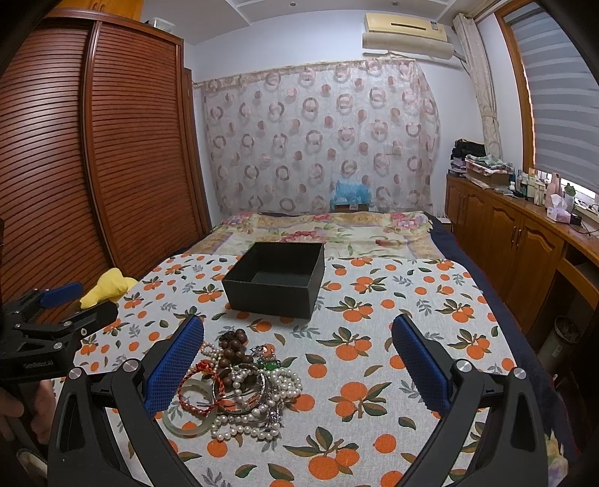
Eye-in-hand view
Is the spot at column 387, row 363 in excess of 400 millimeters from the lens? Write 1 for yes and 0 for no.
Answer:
0
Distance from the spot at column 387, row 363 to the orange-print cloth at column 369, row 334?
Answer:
approx. 52 millimeters
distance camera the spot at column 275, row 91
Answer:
approx. 1787 millimeters
